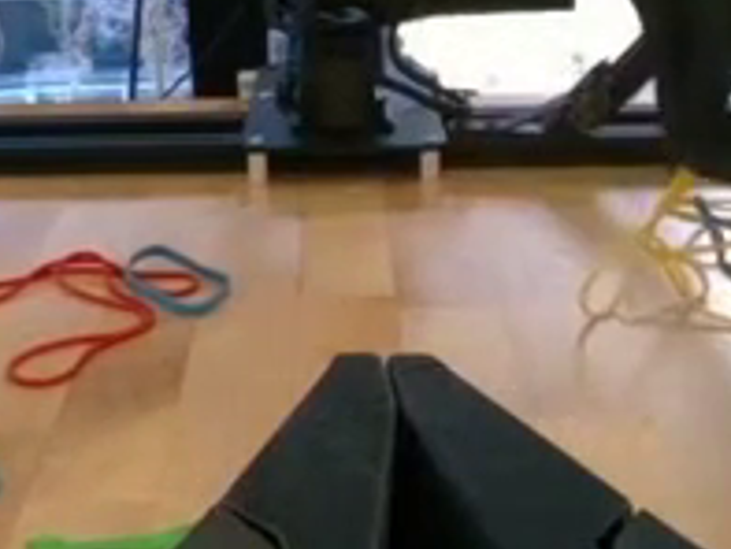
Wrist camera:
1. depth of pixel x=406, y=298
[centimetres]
58.0 centimetres
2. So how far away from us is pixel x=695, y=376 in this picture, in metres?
0.512 metres
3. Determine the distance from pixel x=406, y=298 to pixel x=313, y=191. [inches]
6.4 inches
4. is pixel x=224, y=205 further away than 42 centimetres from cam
yes
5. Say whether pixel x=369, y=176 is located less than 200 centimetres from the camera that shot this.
yes
